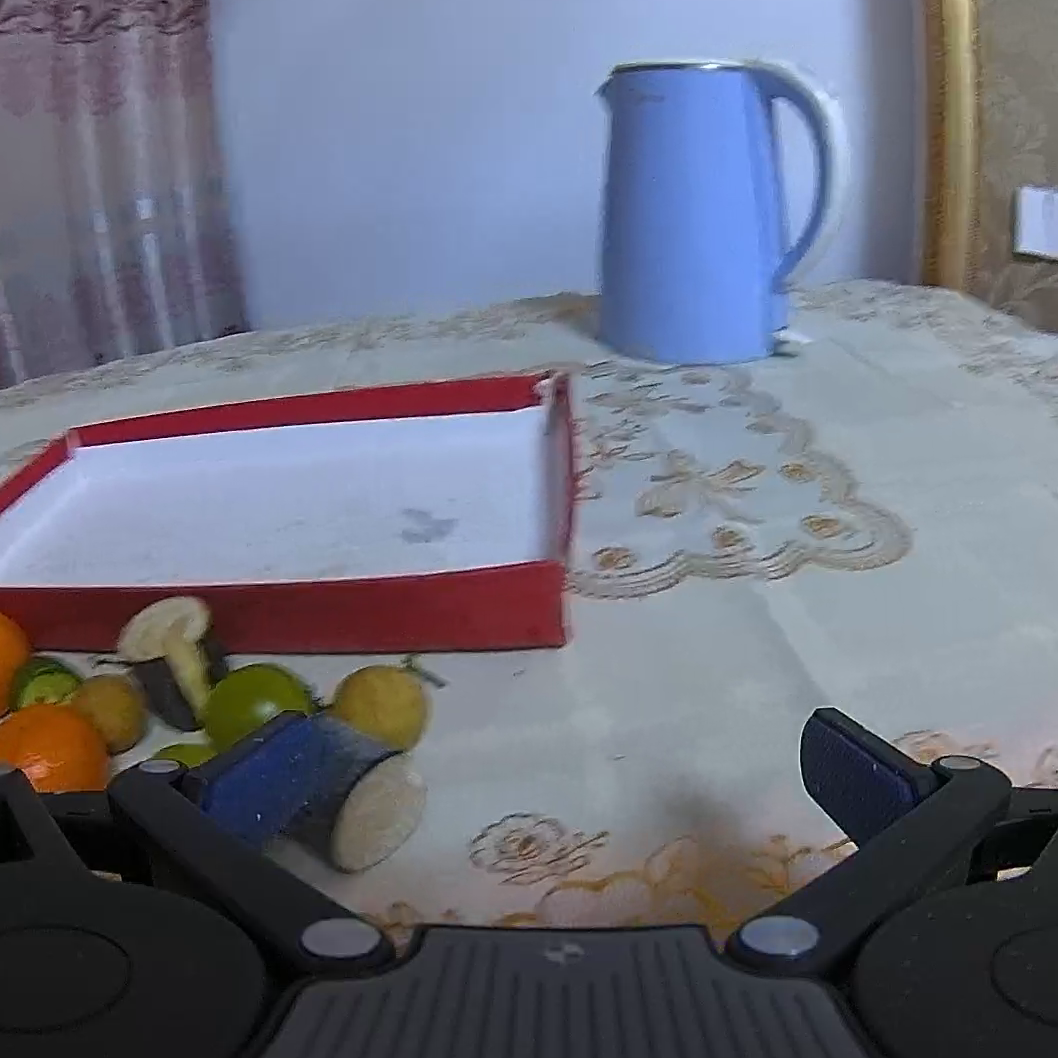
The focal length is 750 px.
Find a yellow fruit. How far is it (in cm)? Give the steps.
Location: (381, 701)
Endpoints: (343, 680), (426, 722)
Size in the image = sqrt((426 - 343)^2 + (722 - 680)^2) = 93 px
Physical size: about 2.8 cm
Distance from the camera = focal length * physical size / size in the image = 750 * 2.8 / 93 = 22.6 cm
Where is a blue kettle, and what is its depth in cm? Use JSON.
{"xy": [698, 267], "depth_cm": 51.0}
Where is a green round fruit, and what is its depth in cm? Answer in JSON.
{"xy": [254, 692], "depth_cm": 20.4}
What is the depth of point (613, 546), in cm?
32.0
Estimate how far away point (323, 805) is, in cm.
16.4
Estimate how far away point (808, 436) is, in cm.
41.1
